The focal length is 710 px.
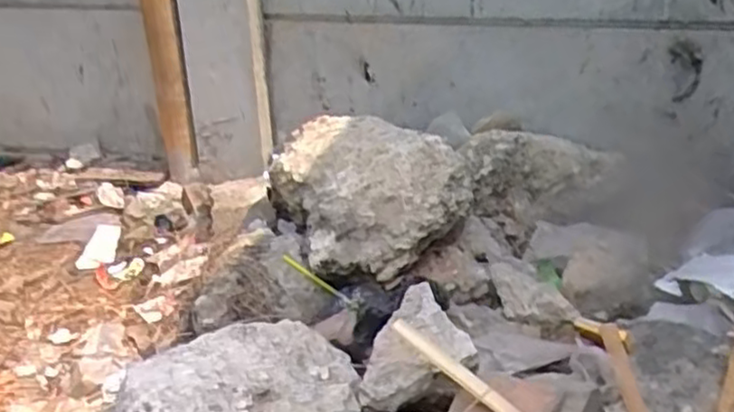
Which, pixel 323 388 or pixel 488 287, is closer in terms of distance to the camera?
pixel 323 388

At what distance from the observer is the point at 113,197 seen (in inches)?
63.58

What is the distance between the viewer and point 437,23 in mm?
1506

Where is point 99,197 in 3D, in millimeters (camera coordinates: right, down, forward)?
(-604, -19, 1617)

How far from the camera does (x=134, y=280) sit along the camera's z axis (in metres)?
1.402

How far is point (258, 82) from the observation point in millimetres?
1583

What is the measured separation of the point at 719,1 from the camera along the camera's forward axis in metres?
1.296

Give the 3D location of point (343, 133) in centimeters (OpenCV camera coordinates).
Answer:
(-4.5, -13.7, 134.7)

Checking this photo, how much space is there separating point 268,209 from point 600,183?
2.239 ft

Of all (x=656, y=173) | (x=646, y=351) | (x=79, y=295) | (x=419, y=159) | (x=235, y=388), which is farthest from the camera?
(x=656, y=173)

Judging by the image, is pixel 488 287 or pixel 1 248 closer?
pixel 488 287

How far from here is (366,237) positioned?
46.17 inches

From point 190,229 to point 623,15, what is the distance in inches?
38.59

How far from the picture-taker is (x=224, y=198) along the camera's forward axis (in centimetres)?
147.7

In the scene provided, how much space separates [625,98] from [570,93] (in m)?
0.110

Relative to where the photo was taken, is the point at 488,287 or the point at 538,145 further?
the point at 538,145

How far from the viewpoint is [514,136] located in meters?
1.446

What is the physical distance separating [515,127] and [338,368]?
67.1cm

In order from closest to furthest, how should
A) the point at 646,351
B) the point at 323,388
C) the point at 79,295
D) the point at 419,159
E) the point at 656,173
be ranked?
1. the point at 323,388
2. the point at 646,351
3. the point at 419,159
4. the point at 79,295
5. the point at 656,173

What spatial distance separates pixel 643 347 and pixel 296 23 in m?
0.934

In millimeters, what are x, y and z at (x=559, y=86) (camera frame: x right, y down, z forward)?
(405, -252, 1502)

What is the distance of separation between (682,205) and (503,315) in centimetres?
55.1

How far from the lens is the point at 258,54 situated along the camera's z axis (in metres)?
1.481
